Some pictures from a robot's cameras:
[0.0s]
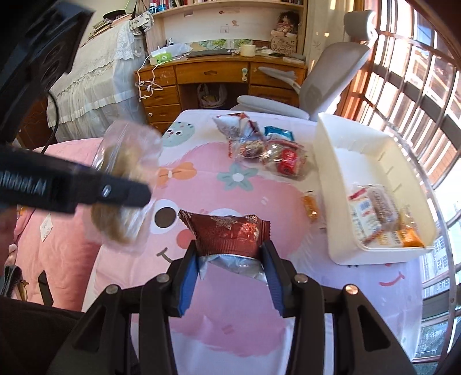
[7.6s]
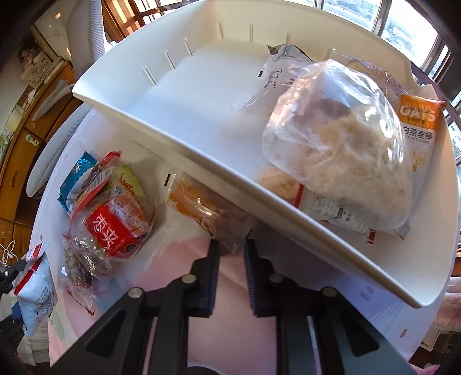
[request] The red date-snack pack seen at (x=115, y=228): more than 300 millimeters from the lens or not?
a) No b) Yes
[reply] a
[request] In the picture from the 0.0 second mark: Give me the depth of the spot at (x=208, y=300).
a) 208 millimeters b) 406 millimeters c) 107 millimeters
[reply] a
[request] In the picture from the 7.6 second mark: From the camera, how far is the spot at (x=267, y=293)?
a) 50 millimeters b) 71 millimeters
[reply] b
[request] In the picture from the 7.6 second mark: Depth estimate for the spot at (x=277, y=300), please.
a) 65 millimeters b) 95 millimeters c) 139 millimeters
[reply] a
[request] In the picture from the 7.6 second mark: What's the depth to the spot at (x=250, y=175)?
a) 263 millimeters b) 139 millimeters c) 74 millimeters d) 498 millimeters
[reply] b
